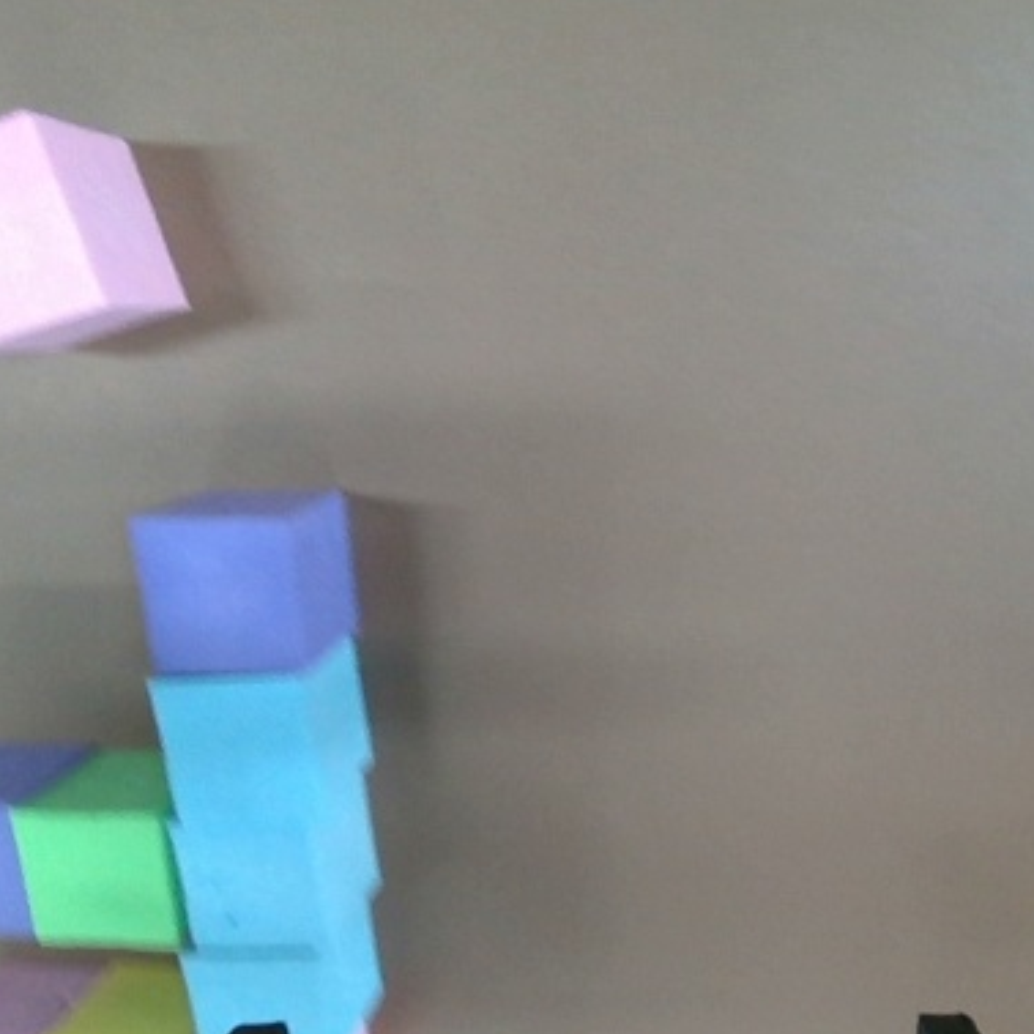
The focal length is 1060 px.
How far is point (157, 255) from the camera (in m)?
0.397
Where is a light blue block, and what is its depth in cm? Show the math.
Location: (261, 745)
Opposite edges: (165, 759), (366, 720)
Apparent size = sqrt((366 - 165)**2 + (759 - 720)**2) = 205 px
Actual size ~ 8.1 cm
Depth = focal length * actual size / apparent size = 1060 * 8.1 / 205 = 41.9 cm
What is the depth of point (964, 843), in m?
0.463
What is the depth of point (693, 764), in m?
0.460
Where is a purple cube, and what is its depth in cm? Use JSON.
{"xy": [23, 211], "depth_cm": 34.7}
